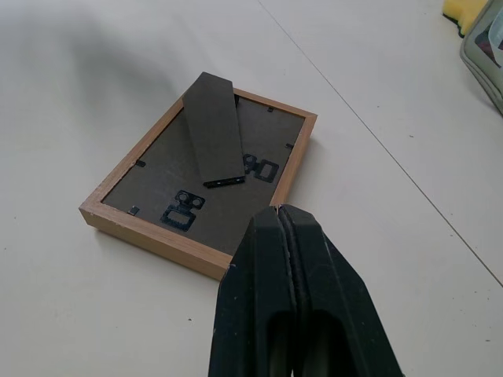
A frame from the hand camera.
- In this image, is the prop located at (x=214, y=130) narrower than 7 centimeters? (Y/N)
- Y
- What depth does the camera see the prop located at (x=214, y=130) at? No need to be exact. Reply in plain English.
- The camera sees the prop located at (x=214, y=130) at a depth of 24 centimeters.
